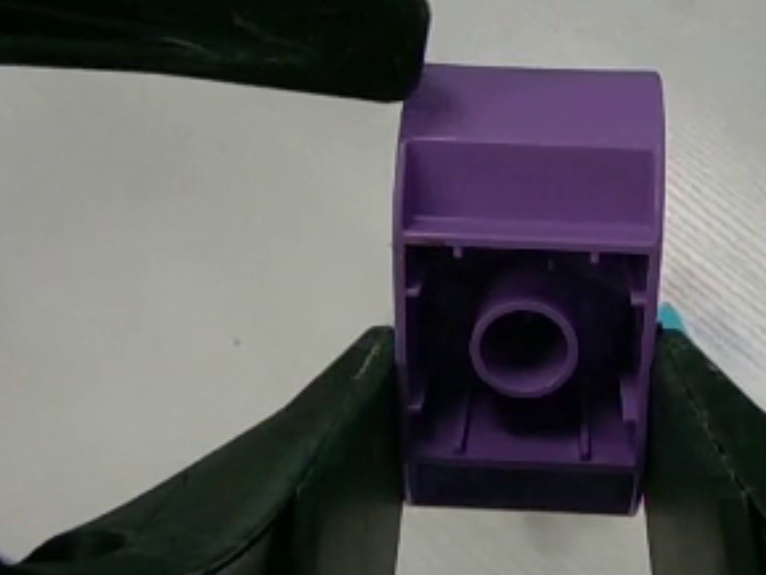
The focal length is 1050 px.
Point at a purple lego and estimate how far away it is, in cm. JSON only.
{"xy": [534, 168], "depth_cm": 12.2}
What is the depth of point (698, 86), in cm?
41.7
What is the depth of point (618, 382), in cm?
13.3
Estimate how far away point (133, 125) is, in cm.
47.5
